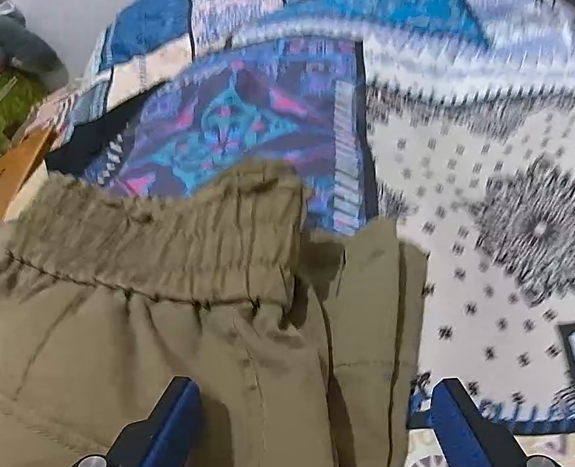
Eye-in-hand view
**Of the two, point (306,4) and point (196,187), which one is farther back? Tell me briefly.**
Looks like point (306,4).

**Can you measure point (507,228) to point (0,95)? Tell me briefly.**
Somewhere around 1801 millimetres.

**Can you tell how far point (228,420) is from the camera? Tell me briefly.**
The camera is 119 millimetres from point (228,420).

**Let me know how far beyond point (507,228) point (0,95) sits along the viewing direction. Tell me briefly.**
By about 1067 millimetres.

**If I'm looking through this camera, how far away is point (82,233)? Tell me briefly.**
Its depth is about 185 millimetres.

